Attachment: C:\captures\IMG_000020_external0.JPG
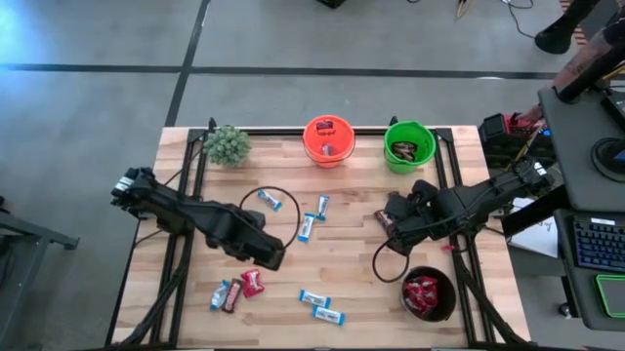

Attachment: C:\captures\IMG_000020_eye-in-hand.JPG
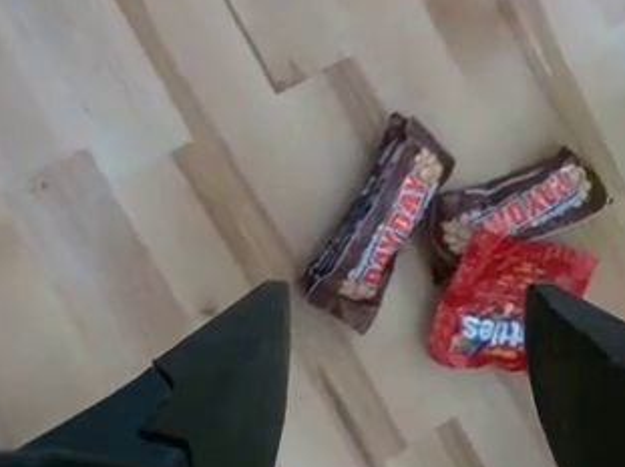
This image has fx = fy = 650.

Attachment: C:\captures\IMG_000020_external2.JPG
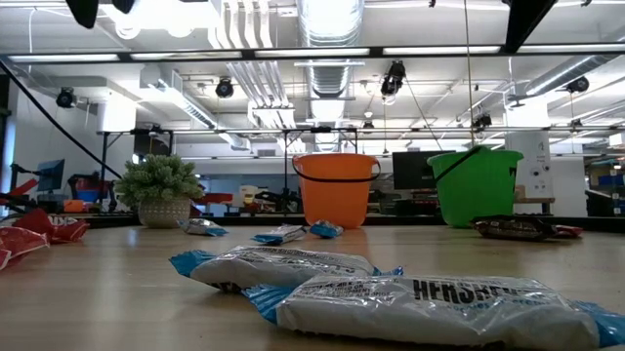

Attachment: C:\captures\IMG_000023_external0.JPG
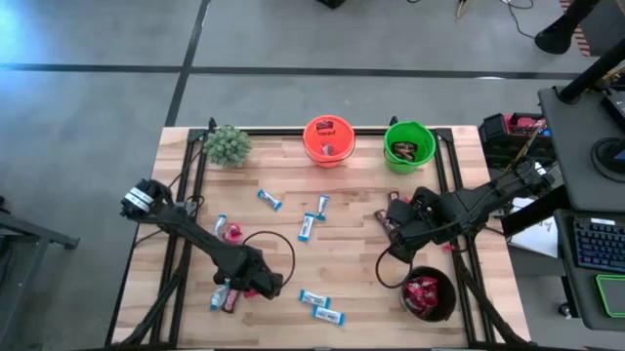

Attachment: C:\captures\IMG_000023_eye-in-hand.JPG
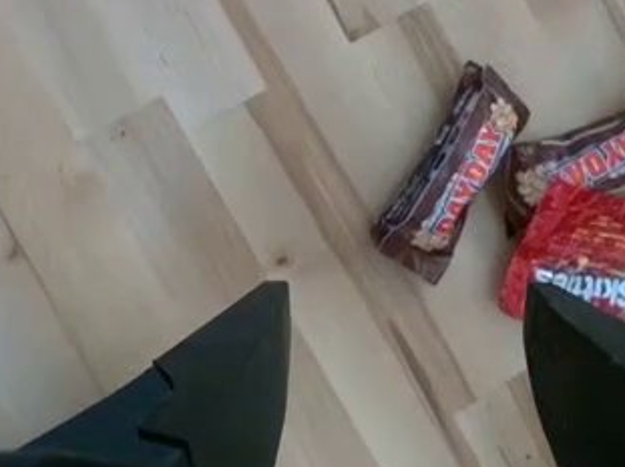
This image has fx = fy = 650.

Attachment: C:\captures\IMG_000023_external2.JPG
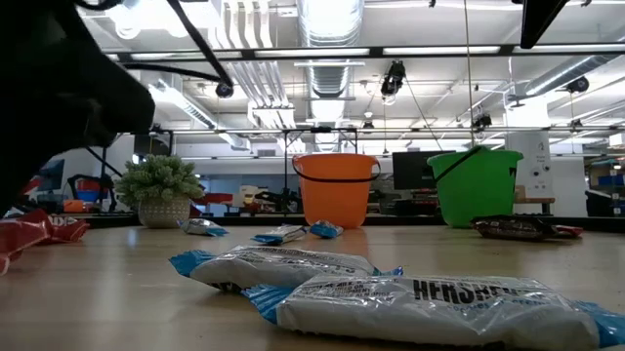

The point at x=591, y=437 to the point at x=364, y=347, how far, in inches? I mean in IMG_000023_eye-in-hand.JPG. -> 9.3 inches
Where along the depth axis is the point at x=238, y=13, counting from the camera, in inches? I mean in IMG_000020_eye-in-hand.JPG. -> 12.1 inches
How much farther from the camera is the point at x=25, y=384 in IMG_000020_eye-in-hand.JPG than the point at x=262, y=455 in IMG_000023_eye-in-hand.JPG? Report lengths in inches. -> 8.5 inches
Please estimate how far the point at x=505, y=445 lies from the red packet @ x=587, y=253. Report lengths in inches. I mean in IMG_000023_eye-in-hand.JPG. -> 4.2 inches
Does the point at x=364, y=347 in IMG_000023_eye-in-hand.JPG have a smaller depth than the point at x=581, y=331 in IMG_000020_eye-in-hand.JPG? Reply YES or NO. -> NO
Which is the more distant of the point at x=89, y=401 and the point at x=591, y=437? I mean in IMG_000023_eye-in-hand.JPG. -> The point at x=89, y=401
